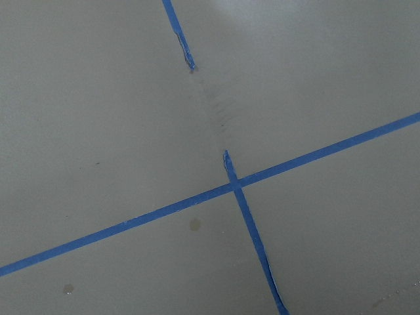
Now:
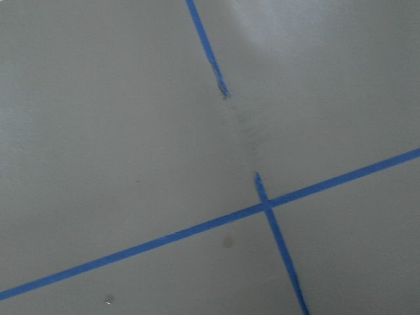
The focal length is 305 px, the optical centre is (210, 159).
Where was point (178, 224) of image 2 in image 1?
[142, 207]
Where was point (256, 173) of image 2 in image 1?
[225, 151]
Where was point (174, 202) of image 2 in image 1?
[137, 184]
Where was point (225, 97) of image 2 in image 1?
[192, 70]
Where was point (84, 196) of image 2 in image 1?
[40, 179]
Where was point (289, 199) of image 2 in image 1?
[259, 178]
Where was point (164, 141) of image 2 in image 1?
[126, 118]
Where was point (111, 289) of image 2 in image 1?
[71, 277]
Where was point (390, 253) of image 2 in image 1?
[366, 232]
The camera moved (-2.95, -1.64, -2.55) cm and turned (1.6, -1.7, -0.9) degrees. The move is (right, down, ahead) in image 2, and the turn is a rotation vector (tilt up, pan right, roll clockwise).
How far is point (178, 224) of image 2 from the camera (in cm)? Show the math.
In image 1: (142, 207)
Lens distortion: small
Corrected for the turn = (142, 207) rotated by (-1.6, 1.7, 0.9) degrees = (150, 214)
Disparity in x = 150 - 178 = -28 px
Pixels from centre = 150 - 210 = -60 px
Depth = (focal length * move right - pixels from centre * move ahead) / disparity = (305 * (-2.95) - (-60) * (-2.55)) / (-28) = (-899.75 - 153) / (-28) = -1052.75 / (-28) = 37.6 cm
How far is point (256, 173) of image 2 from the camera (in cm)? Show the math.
In image 1: (225, 151)
Lens distortion: small
Corrected for the turn = (225, 151) rotated by (-1.6, 1.7, 0.9) degrees = (234, 160)
Disparity in x = 234 - 256 = -22 px
Pixels from centre = 234 - 210 = 24 px
Depth = (focal length * move right - pixels from centre * move ahead) / disparity = (305 * (-2.95) - 24 * (-2.55)) / (-22) = (-899.75 - (-61.2)) / (-22) = -838.55 / (-22) = 38.1 cm
